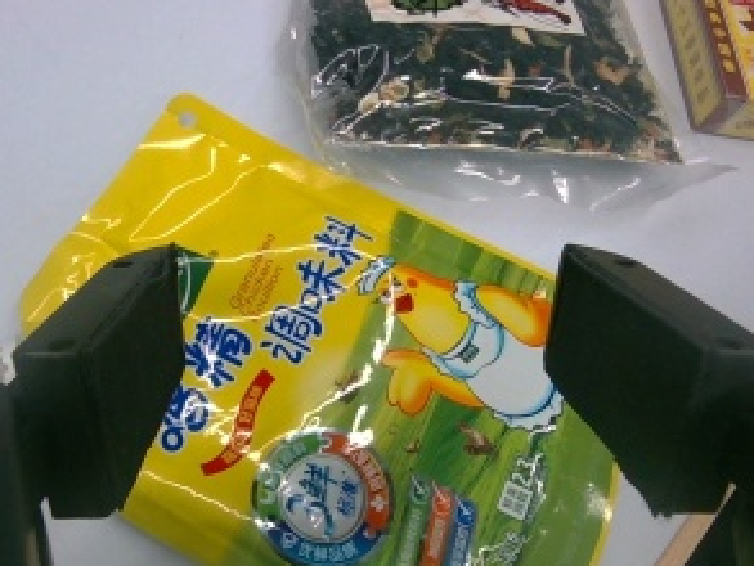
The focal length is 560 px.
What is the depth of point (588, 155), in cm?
23.8
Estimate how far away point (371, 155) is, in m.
0.24
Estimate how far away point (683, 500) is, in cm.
8.0
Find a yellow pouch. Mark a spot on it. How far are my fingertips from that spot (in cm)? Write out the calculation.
Where the fingertips would meet: pixel (356, 285), depth ≈ 10.8 cm
Yellow pouch: pixel (379, 477), depth ≈ 16.4 cm
Forward = object depth - fingertip depth = 16.4 - 10.8 = 5.6 cm
Right of the fingertips ≈ 0.9 cm
Down from the fingertips ≈ 5.4 cm
Distance = √(forward² + right² + down²) = √(5.6² + 0.9² + 5.4²) = 7.8 cm
